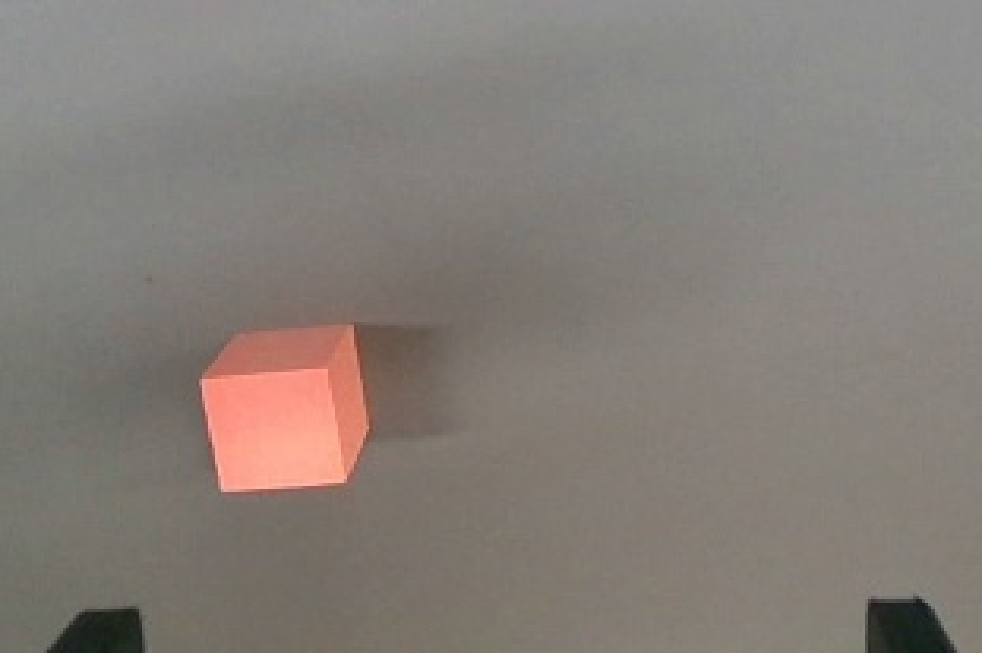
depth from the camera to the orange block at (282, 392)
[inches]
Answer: It's 22.7 inches away.
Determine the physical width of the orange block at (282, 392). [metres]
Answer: Looks like 0.076 metres.
